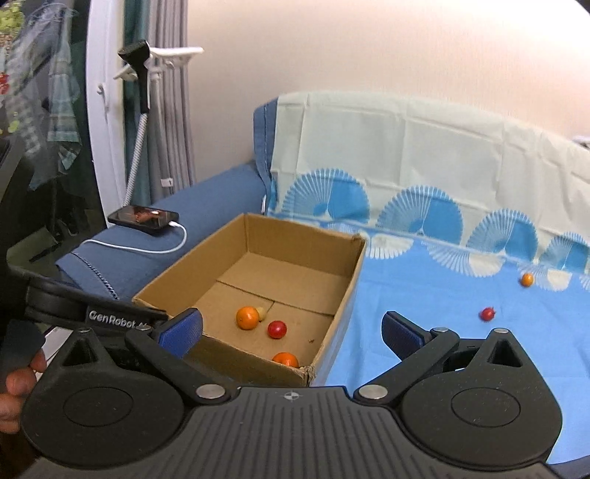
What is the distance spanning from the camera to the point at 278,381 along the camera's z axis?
29.4cm

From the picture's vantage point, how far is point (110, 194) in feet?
3.463

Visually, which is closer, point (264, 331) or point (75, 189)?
point (264, 331)

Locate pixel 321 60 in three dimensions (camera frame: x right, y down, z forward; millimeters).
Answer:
(103, -663, 814)

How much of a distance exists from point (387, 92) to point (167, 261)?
2.753 feet

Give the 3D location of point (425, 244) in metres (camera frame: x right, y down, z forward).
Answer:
(0.395, -0.009, 0.755)

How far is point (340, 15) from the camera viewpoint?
0.705 meters

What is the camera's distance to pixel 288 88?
907 millimetres

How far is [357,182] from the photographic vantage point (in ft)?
2.612

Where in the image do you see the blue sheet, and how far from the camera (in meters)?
[423,313], 0.528 meters

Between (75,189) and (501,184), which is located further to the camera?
(75,189)

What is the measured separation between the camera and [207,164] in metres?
1.190

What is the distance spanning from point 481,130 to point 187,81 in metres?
1.171

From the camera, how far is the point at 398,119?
706 millimetres

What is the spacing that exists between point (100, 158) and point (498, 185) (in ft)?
5.002

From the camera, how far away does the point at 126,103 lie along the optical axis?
82.8 cm

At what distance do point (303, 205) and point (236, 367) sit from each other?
24.64 inches

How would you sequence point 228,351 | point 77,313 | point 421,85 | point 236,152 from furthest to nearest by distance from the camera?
point 236,152 > point 421,85 > point 228,351 > point 77,313
